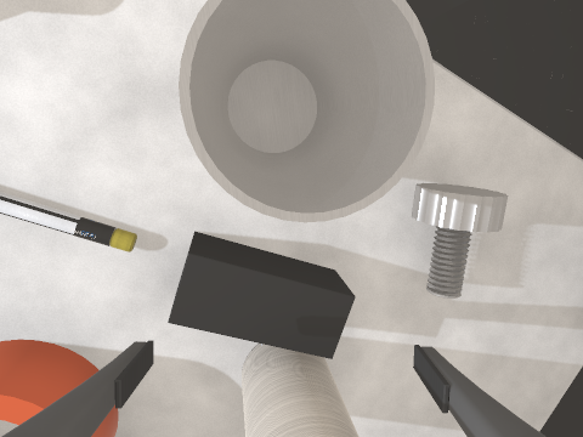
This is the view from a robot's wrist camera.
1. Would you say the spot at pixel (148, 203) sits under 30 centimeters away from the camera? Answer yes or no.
Yes
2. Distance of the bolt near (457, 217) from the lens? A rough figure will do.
About 21 centimeters
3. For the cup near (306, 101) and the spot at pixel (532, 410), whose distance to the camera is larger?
The spot at pixel (532, 410)
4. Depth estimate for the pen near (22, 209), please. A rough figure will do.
About 21 centimeters
